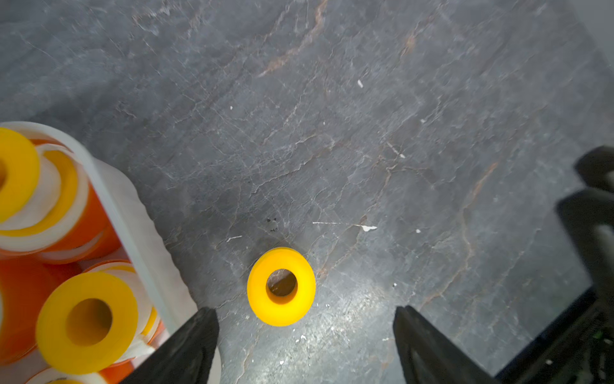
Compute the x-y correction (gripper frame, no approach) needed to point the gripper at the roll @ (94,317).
Left 0.144 m; down 0.048 m.
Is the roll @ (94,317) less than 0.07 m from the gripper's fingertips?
No.
